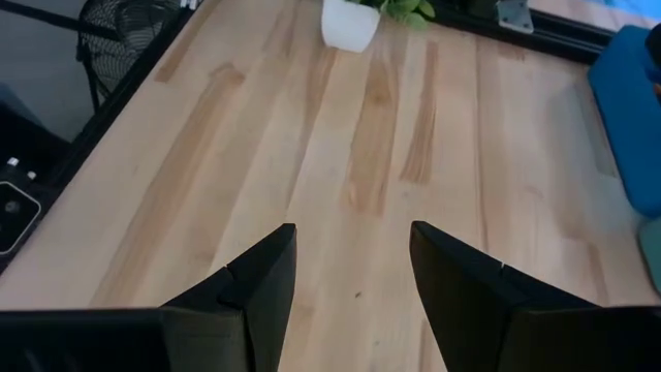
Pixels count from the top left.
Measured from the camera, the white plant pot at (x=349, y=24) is 0.389 m away.
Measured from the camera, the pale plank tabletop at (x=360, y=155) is 0.349 m away.
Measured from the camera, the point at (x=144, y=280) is 0.258 m away.
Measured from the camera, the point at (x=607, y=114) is 0.425 m away.
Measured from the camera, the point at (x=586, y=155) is 0.398 m away.
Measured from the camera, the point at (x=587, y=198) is 0.364 m away.
